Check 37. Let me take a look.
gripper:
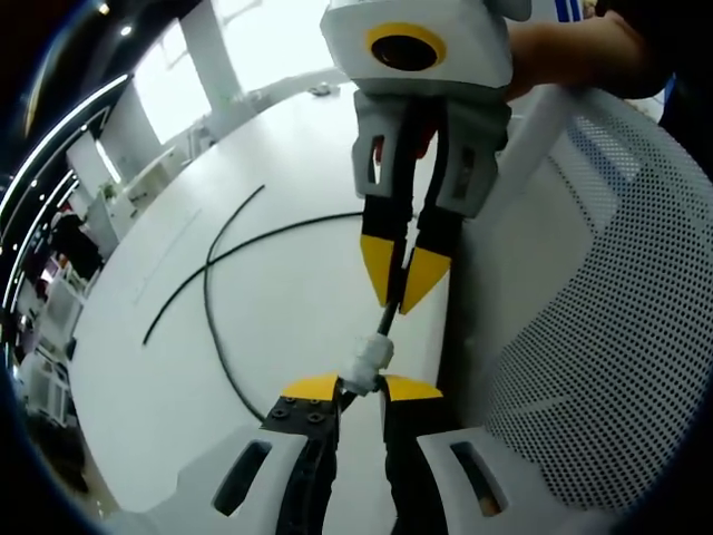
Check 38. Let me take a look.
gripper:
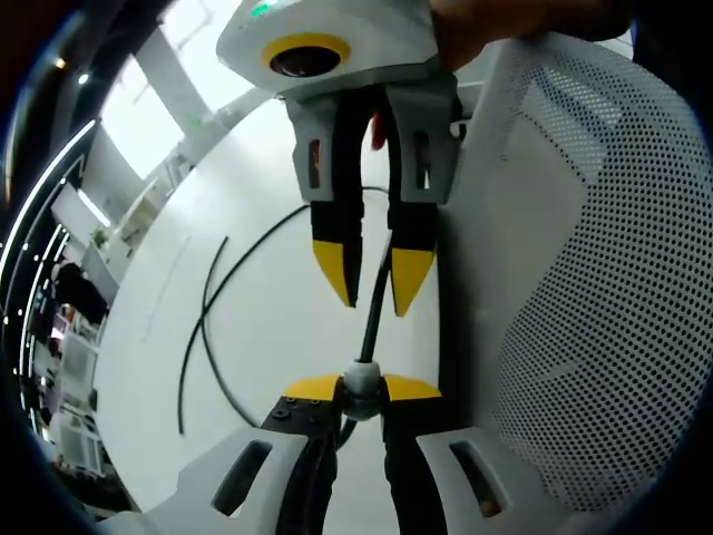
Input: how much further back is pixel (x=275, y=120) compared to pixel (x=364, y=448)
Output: roughly 67.7 cm
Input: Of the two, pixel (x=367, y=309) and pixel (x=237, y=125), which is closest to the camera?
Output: pixel (x=367, y=309)
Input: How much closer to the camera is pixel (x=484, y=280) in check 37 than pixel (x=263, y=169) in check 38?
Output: 29.9 cm
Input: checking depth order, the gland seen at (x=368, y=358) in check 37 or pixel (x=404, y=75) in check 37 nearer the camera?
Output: pixel (x=404, y=75) in check 37
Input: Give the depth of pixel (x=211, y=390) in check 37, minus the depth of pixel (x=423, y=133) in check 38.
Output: 12.2 cm
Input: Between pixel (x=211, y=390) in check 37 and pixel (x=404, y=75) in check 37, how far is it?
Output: roughly 32.3 cm
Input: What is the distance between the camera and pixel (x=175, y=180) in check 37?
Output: roughly 81.9 cm
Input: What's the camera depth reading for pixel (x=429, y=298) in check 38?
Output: roughly 21.9 cm
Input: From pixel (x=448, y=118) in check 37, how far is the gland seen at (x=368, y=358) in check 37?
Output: roughly 12.3 cm
